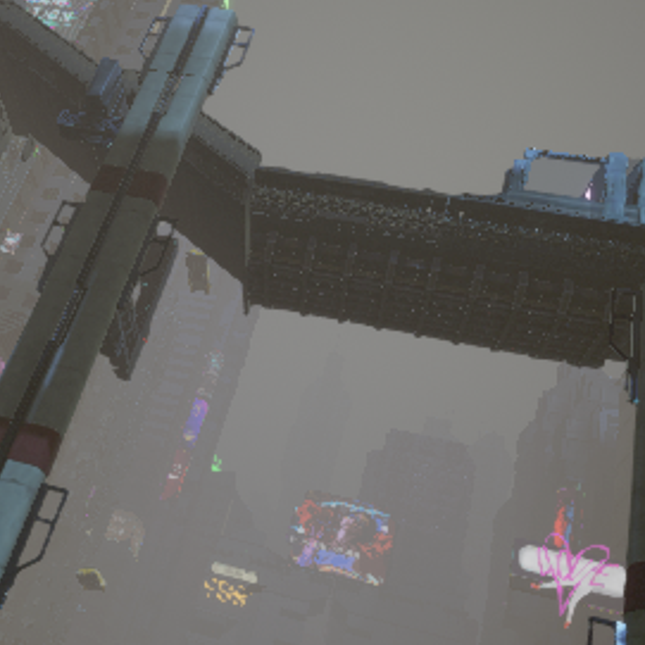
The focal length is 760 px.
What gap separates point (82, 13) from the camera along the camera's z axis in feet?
262

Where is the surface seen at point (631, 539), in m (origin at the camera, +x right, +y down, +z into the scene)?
(6.62, 4.94, 17.51)

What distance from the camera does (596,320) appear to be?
81.4 feet

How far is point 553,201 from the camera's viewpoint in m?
25.4

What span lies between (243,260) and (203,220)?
8.92 feet

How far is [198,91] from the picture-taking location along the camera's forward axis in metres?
25.8

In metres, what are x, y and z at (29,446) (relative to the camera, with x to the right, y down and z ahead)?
(-7.27, 3.08, 17.60)

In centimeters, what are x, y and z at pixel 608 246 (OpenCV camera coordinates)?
(797, -187, 2455)

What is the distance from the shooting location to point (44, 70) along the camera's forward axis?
93.6ft

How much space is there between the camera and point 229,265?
28.7 m

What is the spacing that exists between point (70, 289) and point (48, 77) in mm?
11440

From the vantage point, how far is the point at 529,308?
2495 centimetres

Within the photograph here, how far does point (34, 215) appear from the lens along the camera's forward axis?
228 feet

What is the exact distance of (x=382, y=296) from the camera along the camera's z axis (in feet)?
84.2

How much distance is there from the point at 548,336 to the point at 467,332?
2.40 m
